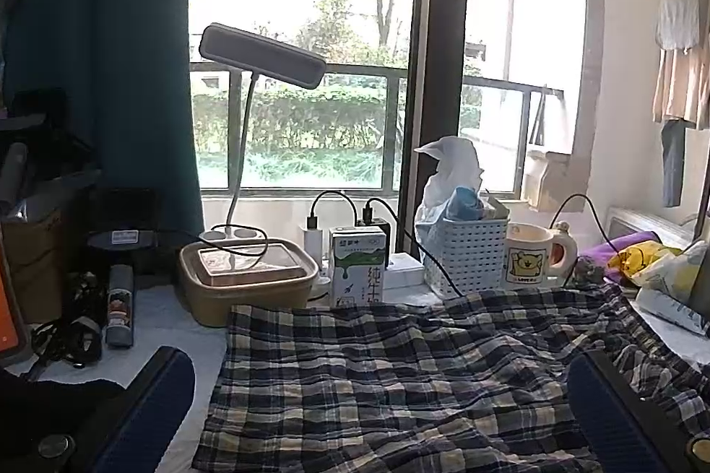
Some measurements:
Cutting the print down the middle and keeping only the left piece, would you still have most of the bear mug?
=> no
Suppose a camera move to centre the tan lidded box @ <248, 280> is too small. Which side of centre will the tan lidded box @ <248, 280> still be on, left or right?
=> left
